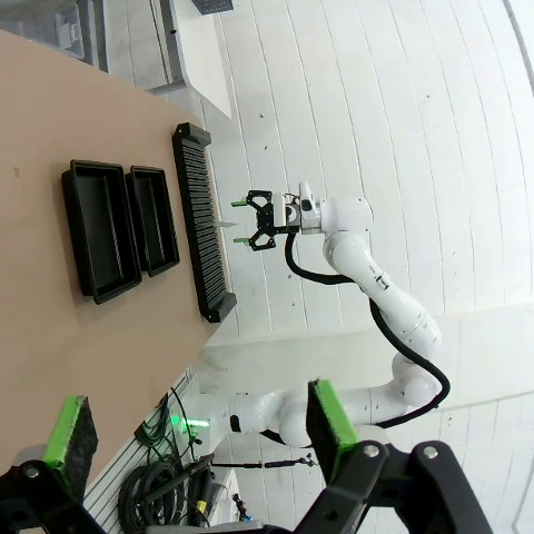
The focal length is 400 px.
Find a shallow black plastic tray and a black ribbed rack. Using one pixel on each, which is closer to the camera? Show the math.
Shallow black plastic tray: at (95, 186), depth ≈ 57.3 cm
Black ribbed rack: at (216, 300), depth ≈ 101.0 cm
Compare the depths: 57.3 < 101.0
Closer to the camera: shallow black plastic tray
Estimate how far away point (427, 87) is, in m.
1.750
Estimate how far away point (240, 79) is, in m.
2.003
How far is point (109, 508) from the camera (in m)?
0.727
